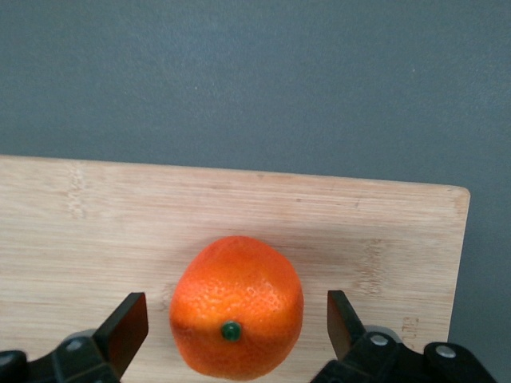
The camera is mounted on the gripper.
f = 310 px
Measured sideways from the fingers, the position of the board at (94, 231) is 9cm to the left.
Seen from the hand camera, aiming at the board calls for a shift up.
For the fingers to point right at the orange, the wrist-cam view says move up.
